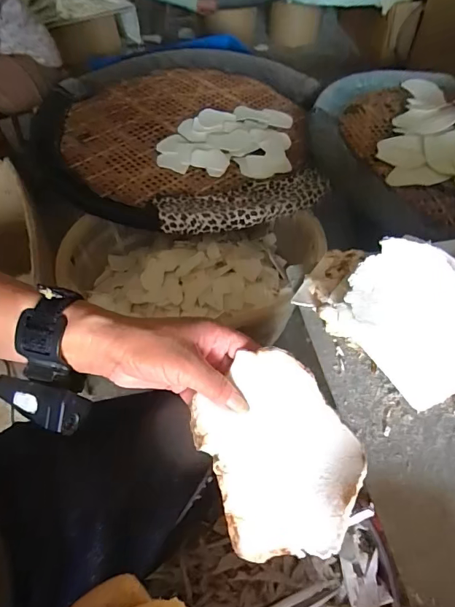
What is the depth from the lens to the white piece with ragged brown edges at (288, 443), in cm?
30.4
